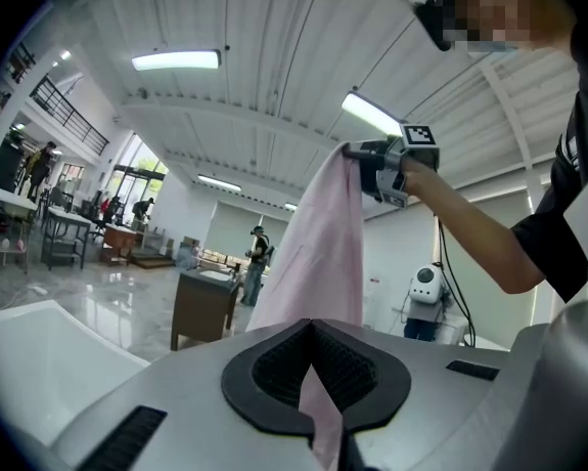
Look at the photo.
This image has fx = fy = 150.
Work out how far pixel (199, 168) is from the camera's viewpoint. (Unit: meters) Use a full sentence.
From where the picture was taken, pixel (199, 168) is about 3.43 m away.
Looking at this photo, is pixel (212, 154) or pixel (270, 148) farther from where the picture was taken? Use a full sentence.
Between pixel (212, 154) and pixel (270, 148), the more distant from the lens is pixel (212, 154).
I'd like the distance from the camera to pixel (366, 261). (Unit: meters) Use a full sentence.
Along the camera's viewing axis, pixel (366, 261) is 3.49 m out.
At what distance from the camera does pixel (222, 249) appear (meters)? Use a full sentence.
The camera's distance to pixel (222, 249) comes out to 4.83 m.
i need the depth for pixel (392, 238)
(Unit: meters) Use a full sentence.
From where the picture was taken, pixel (392, 238) is about 2.92 m away.
